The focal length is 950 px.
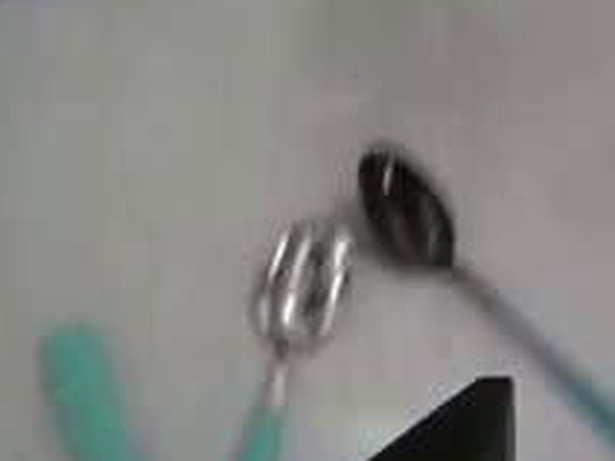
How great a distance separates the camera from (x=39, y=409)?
39.4 cm

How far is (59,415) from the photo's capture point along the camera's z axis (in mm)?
393

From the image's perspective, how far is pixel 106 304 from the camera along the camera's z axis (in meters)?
0.415

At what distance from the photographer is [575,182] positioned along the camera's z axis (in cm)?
48.2

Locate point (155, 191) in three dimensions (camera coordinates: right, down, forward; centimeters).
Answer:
(-6.2, -1.7, 43.9)

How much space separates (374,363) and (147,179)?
12.6cm

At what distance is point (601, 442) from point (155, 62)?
0.271 metres

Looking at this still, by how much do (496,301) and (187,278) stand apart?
5.52 inches

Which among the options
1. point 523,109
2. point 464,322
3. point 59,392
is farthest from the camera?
point 523,109

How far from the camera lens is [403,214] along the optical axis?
0.425m

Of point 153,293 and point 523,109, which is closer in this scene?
point 153,293

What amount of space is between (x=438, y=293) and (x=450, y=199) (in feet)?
0.164

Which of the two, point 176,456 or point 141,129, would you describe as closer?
point 176,456

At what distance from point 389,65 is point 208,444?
0.682ft

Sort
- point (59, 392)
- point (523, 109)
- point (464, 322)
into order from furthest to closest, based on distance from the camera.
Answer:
point (523, 109), point (464, 322), point (59, 392)

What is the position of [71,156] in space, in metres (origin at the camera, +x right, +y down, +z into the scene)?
(-0.095, -0.031, 0.438)

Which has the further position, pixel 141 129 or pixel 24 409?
pixel 141 129

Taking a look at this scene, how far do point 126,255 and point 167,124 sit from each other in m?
0.065

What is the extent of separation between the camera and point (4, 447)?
38.7cm

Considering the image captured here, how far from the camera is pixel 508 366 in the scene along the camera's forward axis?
17.14 inches

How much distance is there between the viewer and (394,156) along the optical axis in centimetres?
42.9

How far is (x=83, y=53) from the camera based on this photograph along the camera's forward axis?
458mm

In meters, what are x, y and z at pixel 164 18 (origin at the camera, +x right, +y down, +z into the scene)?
(-0.062, -0.098, 0.473)
